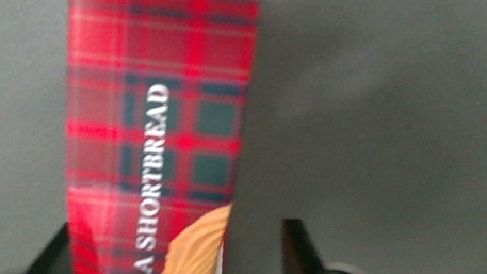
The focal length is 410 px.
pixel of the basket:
not found
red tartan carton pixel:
(x=160, y=144)
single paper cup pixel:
can't see any single paper cup
